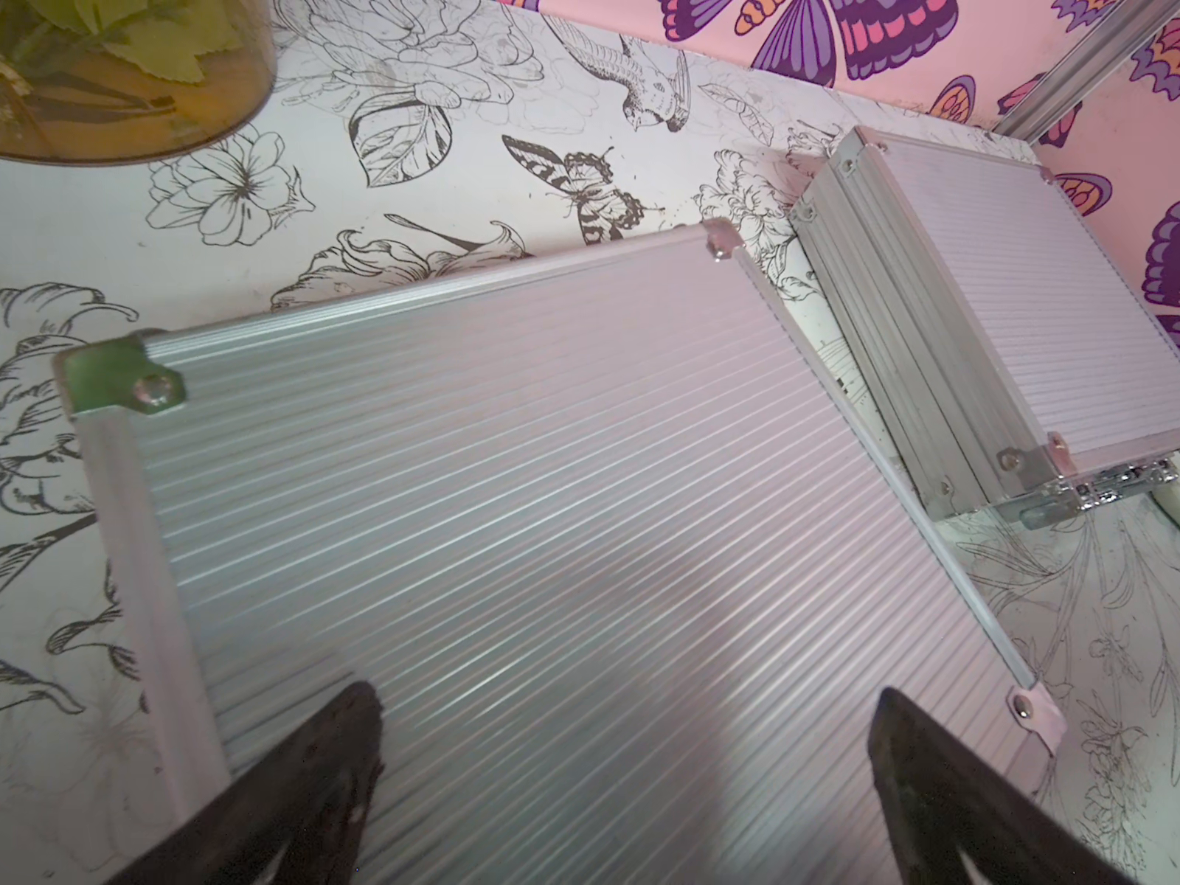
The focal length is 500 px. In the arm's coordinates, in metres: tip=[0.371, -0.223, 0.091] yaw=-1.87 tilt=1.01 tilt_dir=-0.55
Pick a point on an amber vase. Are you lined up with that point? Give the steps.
Amber vase: pixel (71, 81)
Where the gripper would land if lowered vertically: (535, 718)
Error right in the image ≈ -0.182 m
Error up in the image ≈ 0.182 m
Image right, in the arm's axes = (cos(yaw), sin(yaw)) = (cos(-1.87), sin(-1.87)) = (-0.295, -0.956)
Image up, in the arm's axes = (-sin(yaw), cos(yaw)) = (0.956, -0.295)
Move = error right × image right + error up × image up = -0.182 × (-0.295, -0.956) + 0.182 × (0.956, -0.295) = (0.228, 0.120) m
New position = tip + move = (0.371, -0.223) + (0.228, 0.120) = (0.599, -0.103) m
Distance to move = √(0.228² + 0.120²) = 0.258 m
Lined up (within 0.02 m)? 0.258 ≥ 0.02, so no
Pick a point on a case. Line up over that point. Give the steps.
Case: pixel (1040, 394)
Where the gripper would land if lowered vertically: (535, 718)
Error right in the image ≈ 0.220 m
Error up in the image ≈ 0.126 m
Image right, in the arm's axes = (cos(yaw), sin(yaw)) = (cos(-1.87), sin(-1.87)) = (-0.295, -0.956)
Image up, in the arm's axes = (-sin(yaw), cos(yaw)) = (0.956, -0.295)
Move = error right × image right + error up × image up = 0.220 × (-0.295, -0.956) + 0.126 × (0.956, -0.295) = (0.056, -0.247) m
New position = tip + move = (0.371, -0.223) + (0.056, -0.247) = (0.427, -0.470) m
Distance to move = √(0.056² + (-0.247)²) = 0.253 m
Lined up before moving (within 0.02 m)? 0.253 ≥ 0.02, so no
